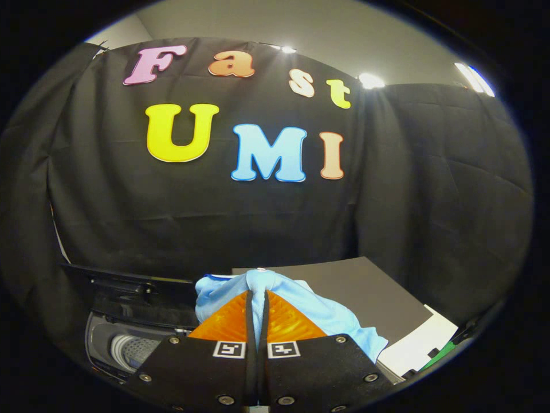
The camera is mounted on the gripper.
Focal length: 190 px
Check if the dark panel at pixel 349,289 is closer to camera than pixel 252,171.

yes

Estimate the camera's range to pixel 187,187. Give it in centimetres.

Around 71.2 cm.

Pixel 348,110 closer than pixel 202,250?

no

